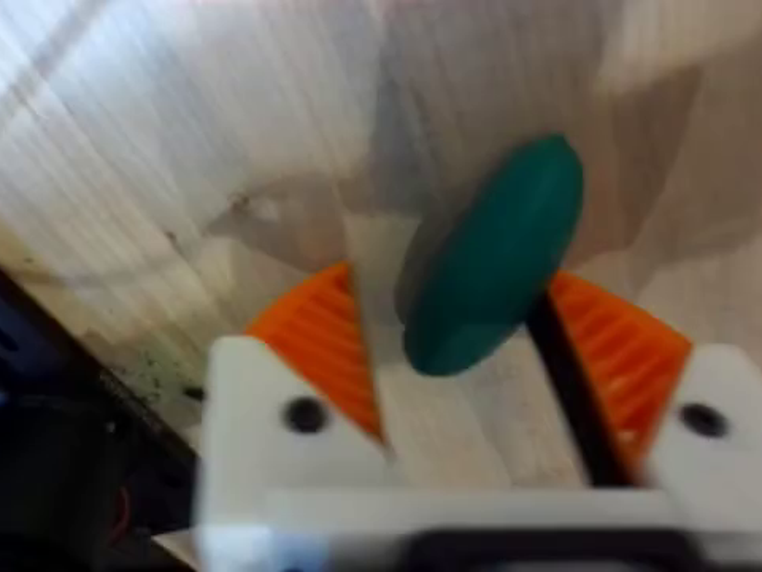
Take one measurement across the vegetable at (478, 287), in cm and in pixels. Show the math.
True span ≈ 8.6 cm
Opposite edges: (420, 372), (573, 150)
Span in pixels = √((573 - 420)² + (372 - 150)²) = 270 px
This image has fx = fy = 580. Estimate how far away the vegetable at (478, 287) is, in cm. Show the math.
Depth = focal length × true span / span in pixels = 580 × 8.6 / 270 = 18.5 cm
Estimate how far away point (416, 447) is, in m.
0.25
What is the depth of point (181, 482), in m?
0.26
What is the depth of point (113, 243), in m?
0.20
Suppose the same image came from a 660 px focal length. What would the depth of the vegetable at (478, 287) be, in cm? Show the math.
Depth = focal length × true span / span in pixels = 660 × 8.6 / 270 = 21.0 cm
